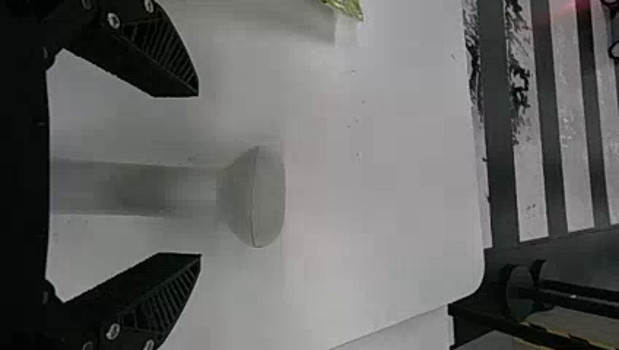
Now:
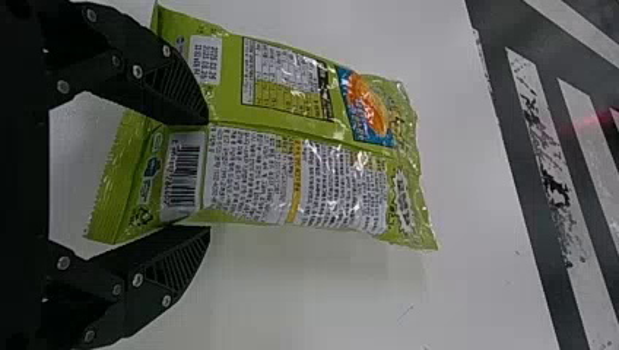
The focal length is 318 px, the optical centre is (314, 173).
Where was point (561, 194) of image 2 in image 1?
[522, 79]
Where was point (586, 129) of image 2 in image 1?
[561, 15]
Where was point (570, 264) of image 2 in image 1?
[516, 142]
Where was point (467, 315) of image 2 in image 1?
[400, 89]
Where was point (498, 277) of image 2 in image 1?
[432, 69]
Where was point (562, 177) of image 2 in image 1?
[527, 62]
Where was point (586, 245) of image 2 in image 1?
[534, 127]
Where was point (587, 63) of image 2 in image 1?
out of view
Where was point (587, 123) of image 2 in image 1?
[564, 9]
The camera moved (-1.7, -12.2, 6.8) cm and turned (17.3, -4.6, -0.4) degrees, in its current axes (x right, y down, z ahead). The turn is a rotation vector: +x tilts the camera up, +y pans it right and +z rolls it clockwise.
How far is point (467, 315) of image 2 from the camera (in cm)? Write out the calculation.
Match in image 1: (400, 89)
Lens distortion: small
Without the rotation = (400, 89) rotated by (-17.3, 4.6, 0.4) degrees = (425, 187)
Disparity in y = 187 − 315 = -128 px
Pixels from centre = 187 − 173 = 14 px
Depth = (focal length × move down − pixels from centre × move ahead) ÷ disparity = (318 × (-12.2) − 14 × 6.8) ÷ (-128) = (-3879.6 − 95.2) ÷ (-128) = -3974.8 ÷ (-128) = 31.1 cm
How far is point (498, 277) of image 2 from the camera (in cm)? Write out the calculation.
Match in image 1: (432, 69)
Lens distortion: small
Without the rotation = (432, 69) rotated by (-17.3, 4.6, 0.4) degrees = (456, 168)
Disparity in y = 168 − 277 = -109 px
Pixels from centre = 168 − 173 = -5 px
Depth = (focal length × move down − pixels from centre × move ahead) ÷ disparity = (318 × (-12.2) − (-5) × 6.8) ÷ (-109) = (-3879.6 − (-34)) ÷ (-109) = -3845.6 ÷ (-109) = 35.3 cm
